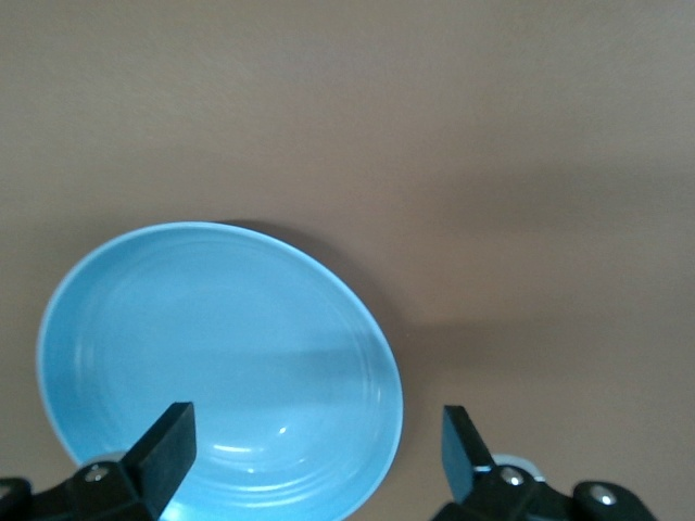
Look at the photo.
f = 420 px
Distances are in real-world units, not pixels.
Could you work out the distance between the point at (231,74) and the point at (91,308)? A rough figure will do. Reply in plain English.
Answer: distance from the point at (231,74) to the point at (91,308) is roughly 14 centimetres
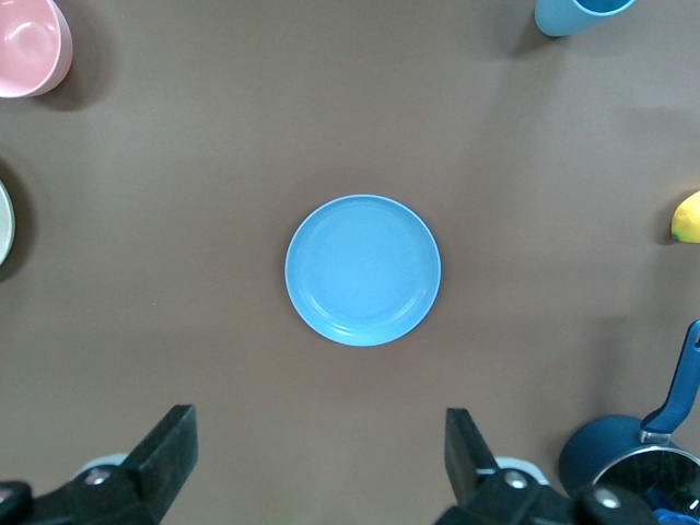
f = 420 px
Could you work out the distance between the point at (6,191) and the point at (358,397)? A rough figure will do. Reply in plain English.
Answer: distance from the point at (6,191) to the point at (358,397) is roughly 53 centimetres
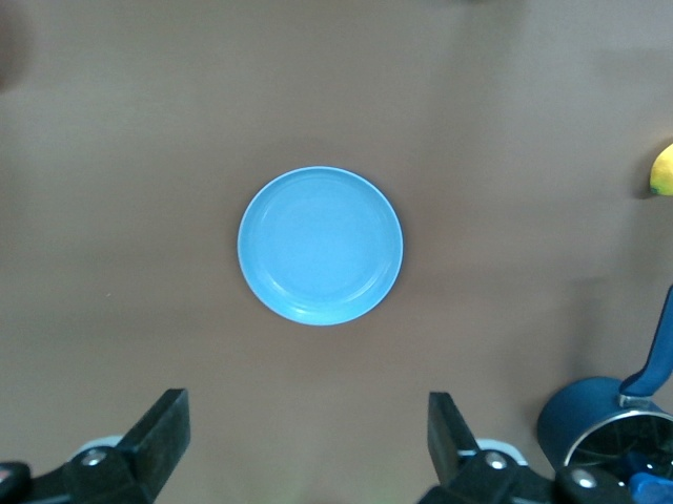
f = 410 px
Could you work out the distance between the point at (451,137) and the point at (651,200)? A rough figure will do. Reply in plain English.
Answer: distance from the point at (451,137) to the point at (651,200) is roughly 26 centimetres
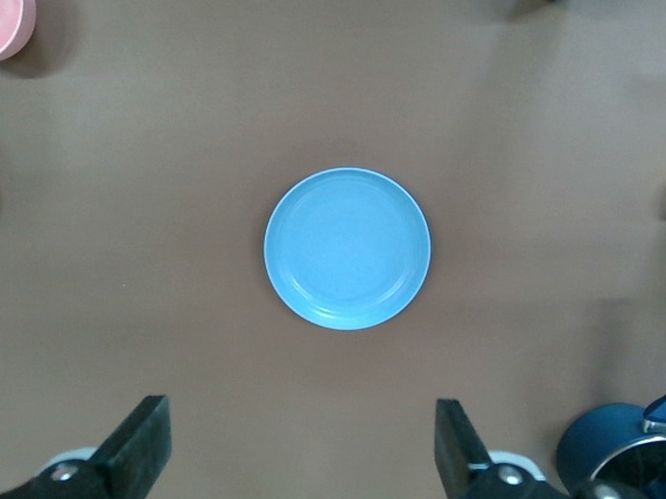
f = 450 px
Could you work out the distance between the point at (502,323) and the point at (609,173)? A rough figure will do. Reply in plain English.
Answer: distance from the point at (502,323) to the point at (609,173) is roughly 22 centimetres
